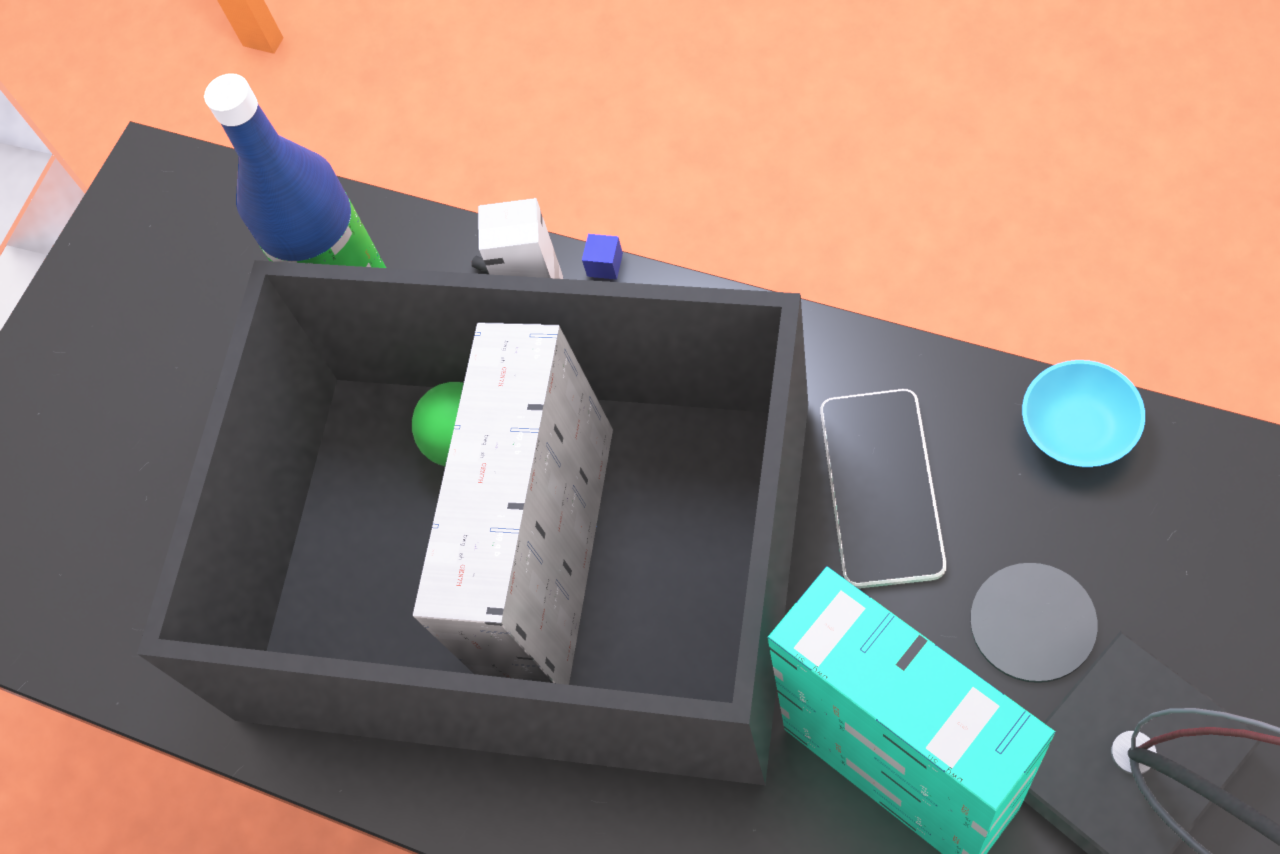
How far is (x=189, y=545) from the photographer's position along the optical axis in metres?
1.002

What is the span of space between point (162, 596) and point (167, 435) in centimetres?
28.4

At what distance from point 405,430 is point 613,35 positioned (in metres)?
1.281

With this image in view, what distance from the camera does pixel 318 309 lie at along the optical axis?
112.3 cm

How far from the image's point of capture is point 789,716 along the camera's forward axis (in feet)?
3.315

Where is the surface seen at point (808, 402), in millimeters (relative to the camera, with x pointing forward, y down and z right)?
(1171, -19, 132)

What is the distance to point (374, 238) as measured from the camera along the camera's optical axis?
4.247 feet

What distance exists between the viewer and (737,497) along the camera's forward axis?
114.1cm

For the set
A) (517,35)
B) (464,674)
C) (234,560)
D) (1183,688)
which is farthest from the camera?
(517,35)

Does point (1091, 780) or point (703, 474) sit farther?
point (703, 474)

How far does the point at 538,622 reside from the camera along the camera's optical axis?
101.4 centimetres

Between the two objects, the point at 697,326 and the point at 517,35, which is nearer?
the point at 697,326

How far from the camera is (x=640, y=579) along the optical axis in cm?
112.2

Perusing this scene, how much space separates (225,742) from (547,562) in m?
0.297

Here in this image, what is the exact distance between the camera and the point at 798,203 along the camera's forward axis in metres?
2.141

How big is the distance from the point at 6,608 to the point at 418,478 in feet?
1.129

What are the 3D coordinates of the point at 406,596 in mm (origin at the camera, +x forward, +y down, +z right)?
(1142, 130, -179)
